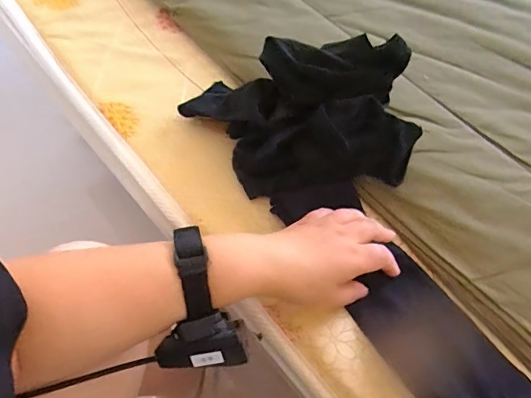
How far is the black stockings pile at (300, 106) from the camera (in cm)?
49.5
